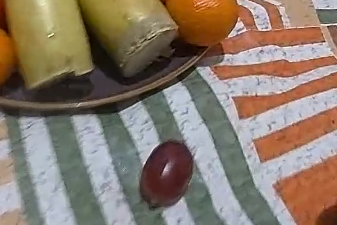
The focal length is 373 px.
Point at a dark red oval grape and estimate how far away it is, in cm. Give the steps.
Pixel: (167, 166)
Endpoints: (154, 208), (178, 140)
Span in pixels = √((178 - 154)² + (208 - 140)²) = 72 px
Physical span ≈ 3.0 cm
Distance = focal length × physical span / span in pixels = 373 × 3.0 / 72 = 15.5 cm
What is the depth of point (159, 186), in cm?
14.7
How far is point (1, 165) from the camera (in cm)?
15.1
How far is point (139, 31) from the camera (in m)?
0.159
